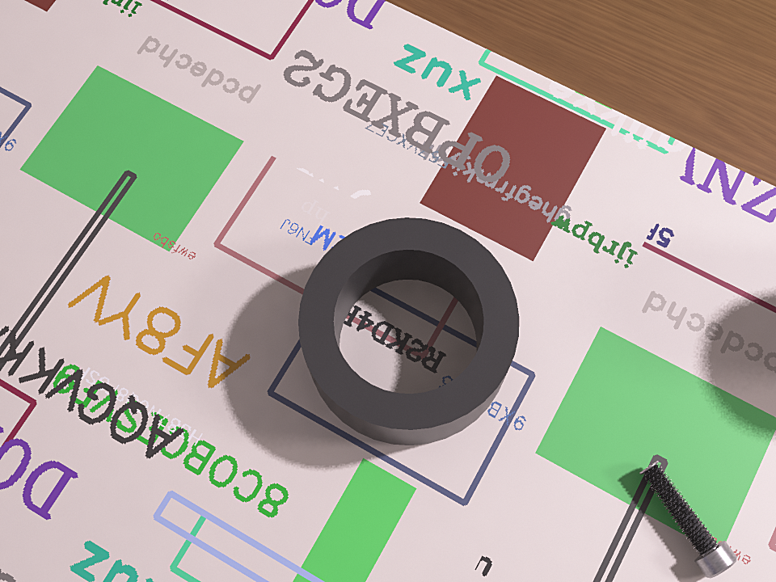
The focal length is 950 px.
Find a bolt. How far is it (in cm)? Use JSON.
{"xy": [691, 525], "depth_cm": 48.3}
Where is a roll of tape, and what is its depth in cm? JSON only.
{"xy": [424, 262], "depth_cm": 51.0}
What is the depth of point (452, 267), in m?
0.50
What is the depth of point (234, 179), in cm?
56.1
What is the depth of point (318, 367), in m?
0.48
